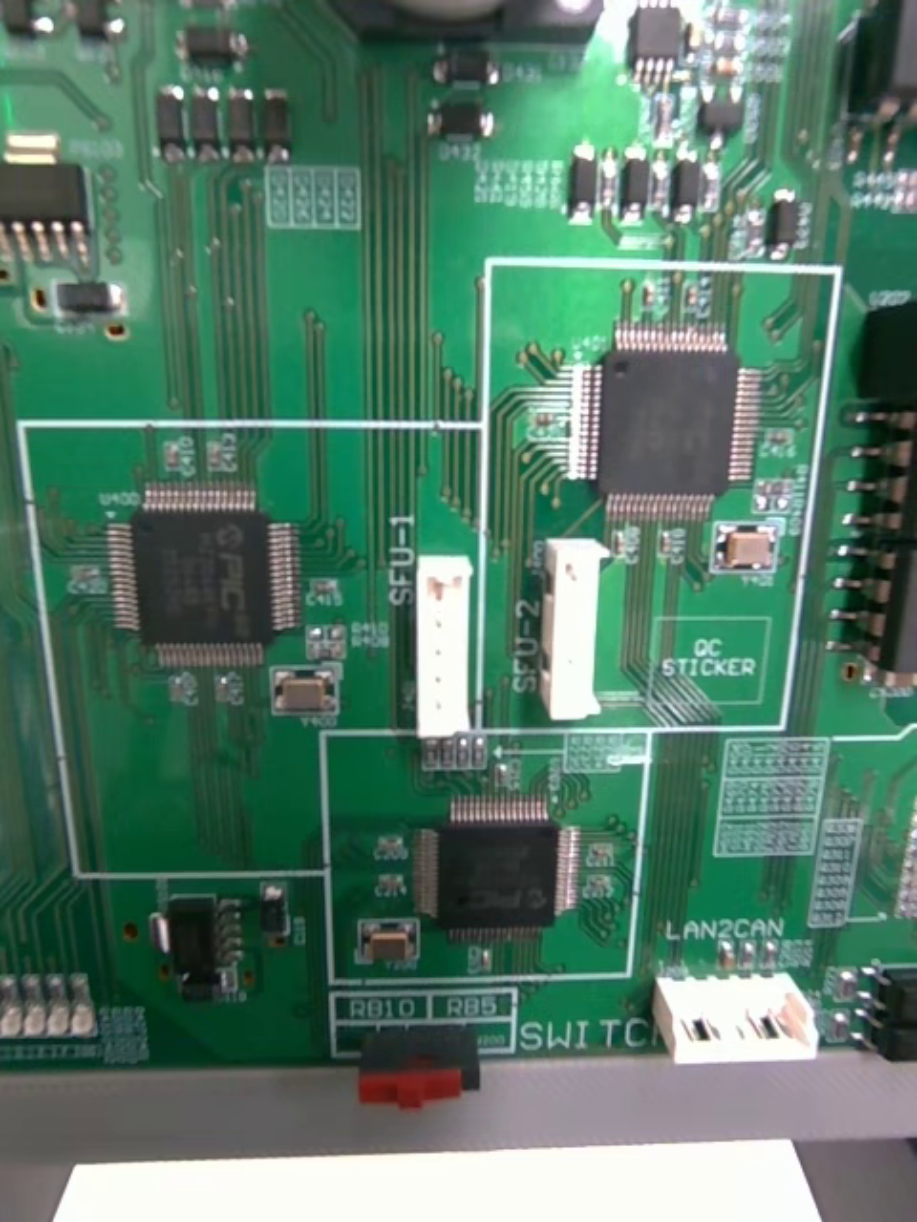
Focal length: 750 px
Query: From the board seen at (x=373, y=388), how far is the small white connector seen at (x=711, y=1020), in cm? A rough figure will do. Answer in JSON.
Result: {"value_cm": 6}
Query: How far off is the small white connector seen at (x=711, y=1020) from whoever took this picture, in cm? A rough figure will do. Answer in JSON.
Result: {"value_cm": 6}
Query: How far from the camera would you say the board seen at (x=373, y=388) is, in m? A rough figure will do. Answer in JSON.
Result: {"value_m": 0.05}
